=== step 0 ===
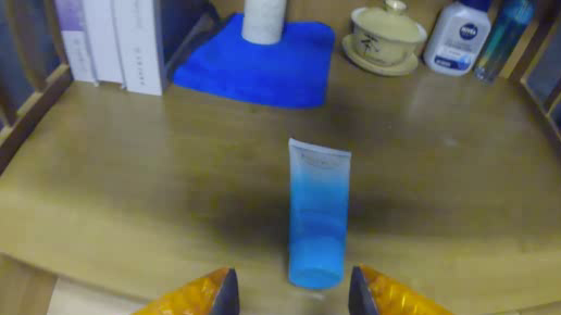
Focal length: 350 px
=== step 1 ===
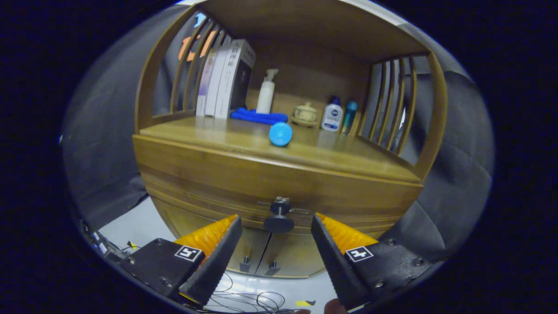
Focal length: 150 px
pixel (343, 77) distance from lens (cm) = 43.6
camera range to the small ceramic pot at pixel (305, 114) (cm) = 43.7
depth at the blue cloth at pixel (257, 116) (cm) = 38.4
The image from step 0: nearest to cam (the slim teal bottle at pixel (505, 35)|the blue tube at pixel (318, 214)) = blue tube
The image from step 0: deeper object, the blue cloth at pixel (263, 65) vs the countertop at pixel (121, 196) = blue cloth
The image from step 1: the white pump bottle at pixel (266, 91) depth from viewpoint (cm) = 43.1
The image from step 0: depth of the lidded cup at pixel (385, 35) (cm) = 31.9
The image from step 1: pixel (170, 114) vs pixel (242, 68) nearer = pixel (170, 114)
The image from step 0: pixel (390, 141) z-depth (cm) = 29.5
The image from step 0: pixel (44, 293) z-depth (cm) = 23.4
